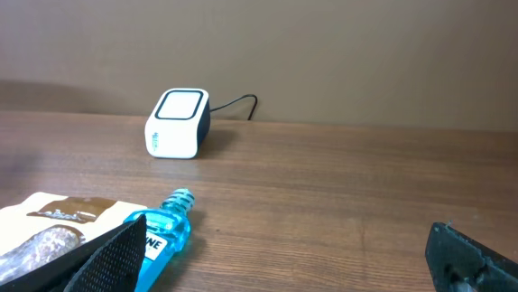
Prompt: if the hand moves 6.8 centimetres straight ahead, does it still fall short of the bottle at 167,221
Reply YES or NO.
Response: YES

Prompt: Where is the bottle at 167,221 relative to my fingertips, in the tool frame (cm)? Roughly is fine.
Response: 13 left, then 14 down, then 17 forward

